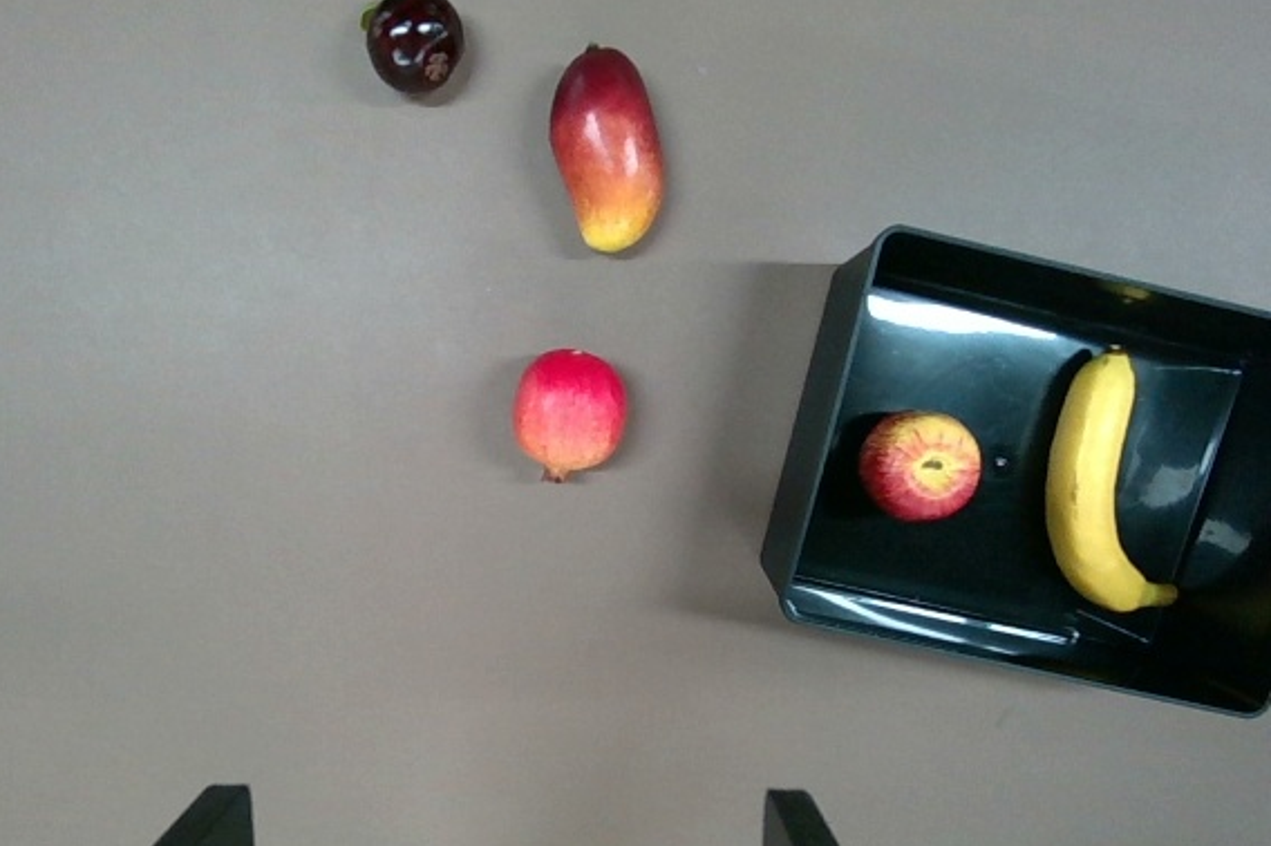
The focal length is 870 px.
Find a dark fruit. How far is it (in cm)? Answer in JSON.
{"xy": [412, 27], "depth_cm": 52.3}
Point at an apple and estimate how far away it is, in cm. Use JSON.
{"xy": [920, 462], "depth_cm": 55.2}
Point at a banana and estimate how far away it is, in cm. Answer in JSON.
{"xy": [1088, 439], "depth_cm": 57.7}
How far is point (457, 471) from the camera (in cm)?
61.9
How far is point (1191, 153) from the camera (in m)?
0.585
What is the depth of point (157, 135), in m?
0.581
